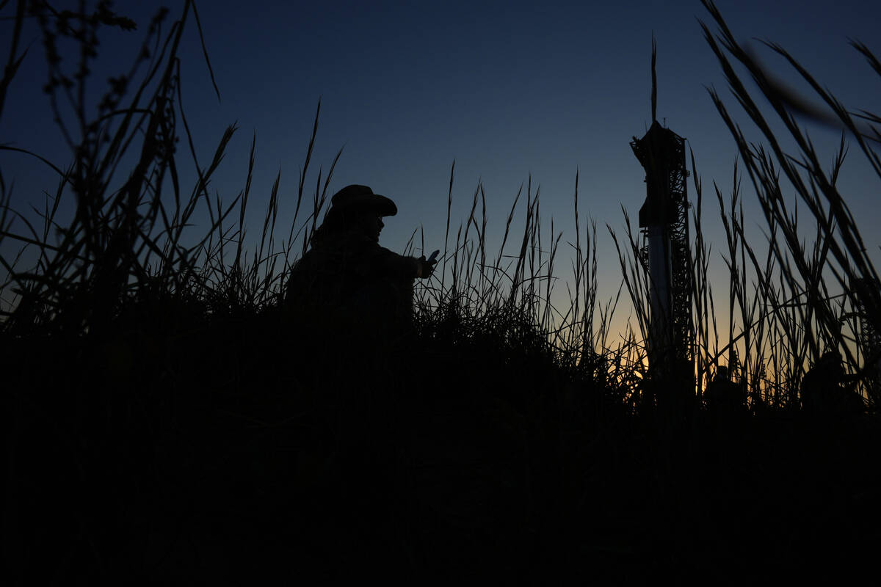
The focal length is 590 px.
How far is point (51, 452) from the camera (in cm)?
95.0
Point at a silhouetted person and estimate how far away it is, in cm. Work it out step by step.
Location: (355, 268)
Edge pixels: (346, 186), (367, 331)
Size in pixels = sqrt((367 - 346)^2 + (331 - 186)^2) = 147 px
True size: about 70.3 cm
Distance = focal length * true size / size in pixels = 590 * 70.3 / 147 = 282.2 cm
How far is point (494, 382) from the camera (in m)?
1.65
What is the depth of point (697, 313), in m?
1.24
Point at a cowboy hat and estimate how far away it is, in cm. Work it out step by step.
Location: (362, 201)
Edge pixels: (333, 195), (396, 206)
Size in pixels = sqrt((396 - 333)^2 + (206 - 195)^2) = 64 px
True size: about 36.7 cm
Distance = focal length * true size / size in pixels = 590 * 36.7 / 64 = 338.3 cm
